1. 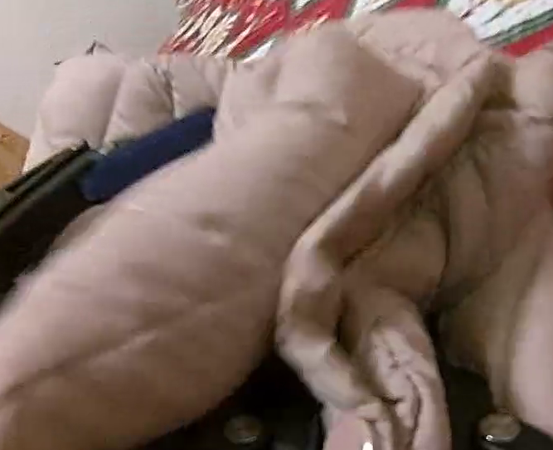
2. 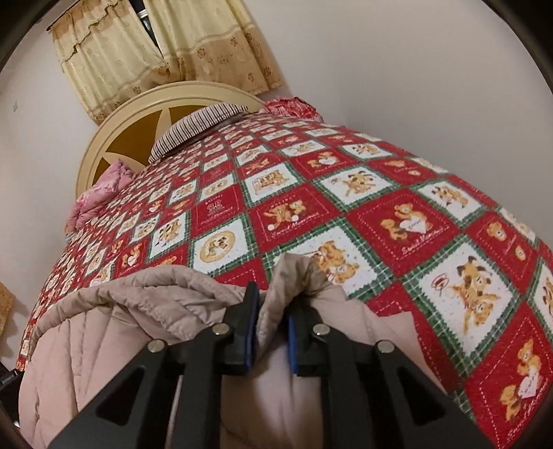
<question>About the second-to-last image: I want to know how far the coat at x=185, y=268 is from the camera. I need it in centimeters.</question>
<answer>8.1 cm.</answer>
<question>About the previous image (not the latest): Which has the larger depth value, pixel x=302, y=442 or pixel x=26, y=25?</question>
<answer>Pixel x=26, y=25.</answer>
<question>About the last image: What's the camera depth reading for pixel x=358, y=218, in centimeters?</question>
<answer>20.0 cm.</answer>
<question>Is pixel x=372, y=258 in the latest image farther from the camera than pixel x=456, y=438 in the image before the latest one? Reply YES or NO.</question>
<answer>YES.</answer>
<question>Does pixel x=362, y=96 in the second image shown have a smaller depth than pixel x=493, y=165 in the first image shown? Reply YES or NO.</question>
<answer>NO.</answer>
